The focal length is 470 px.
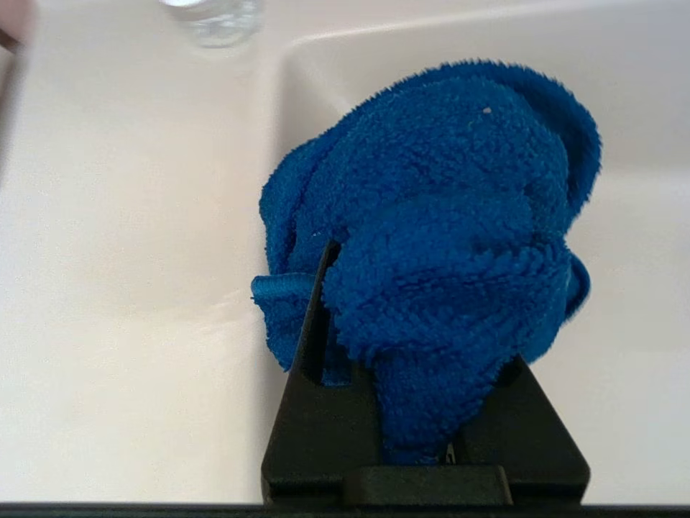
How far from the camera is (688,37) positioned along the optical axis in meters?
0.250

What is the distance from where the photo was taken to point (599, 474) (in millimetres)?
269

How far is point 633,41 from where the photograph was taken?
0.850 ft

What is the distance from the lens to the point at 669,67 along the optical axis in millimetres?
266

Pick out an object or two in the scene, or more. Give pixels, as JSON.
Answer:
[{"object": "blue towel", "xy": [435, 237]}]

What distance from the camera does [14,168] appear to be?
1.299 ft

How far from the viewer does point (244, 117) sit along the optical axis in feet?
1.155
